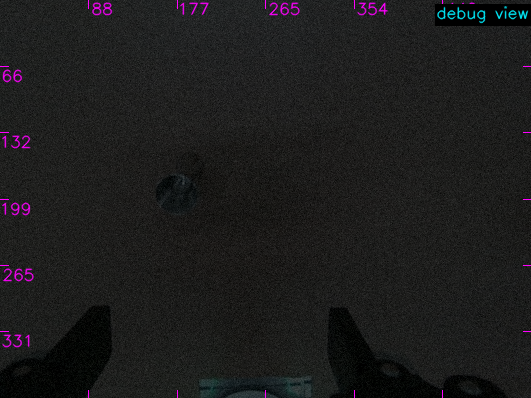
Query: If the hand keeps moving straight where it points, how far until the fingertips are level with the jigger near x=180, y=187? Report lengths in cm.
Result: 25.6cm.
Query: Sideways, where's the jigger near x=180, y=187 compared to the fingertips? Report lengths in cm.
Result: Left by 6.3cm.
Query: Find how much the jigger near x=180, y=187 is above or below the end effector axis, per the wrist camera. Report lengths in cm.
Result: Up by 2.4cm.
